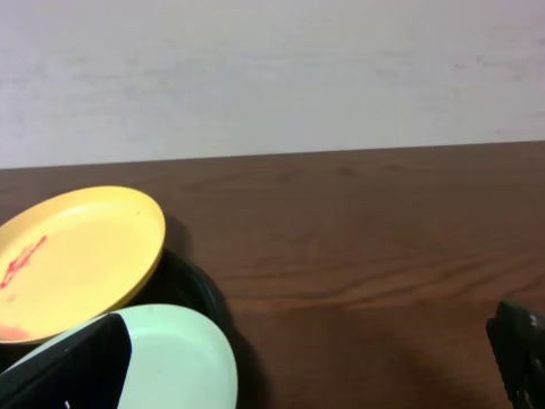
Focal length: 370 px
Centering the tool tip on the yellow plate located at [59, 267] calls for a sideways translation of 23.4 cm to the left.
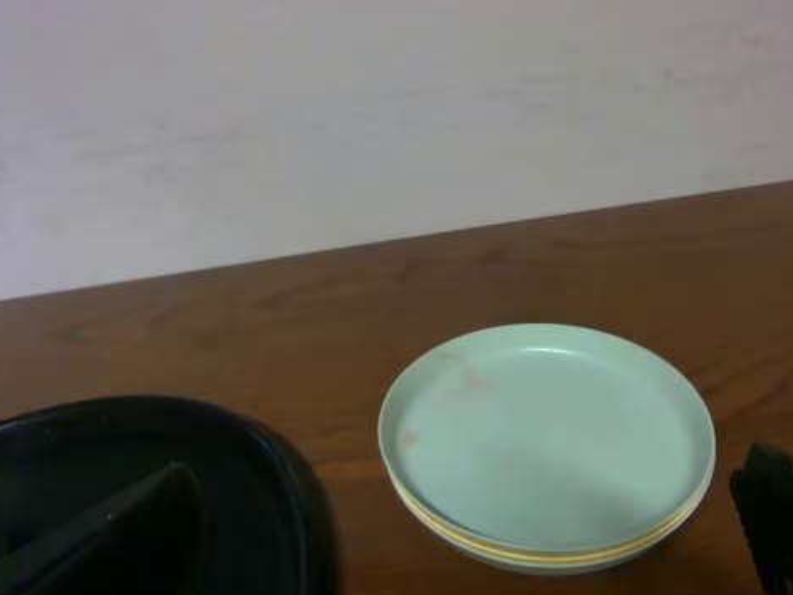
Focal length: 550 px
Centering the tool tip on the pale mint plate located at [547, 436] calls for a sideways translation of 5.5 cm to the right.
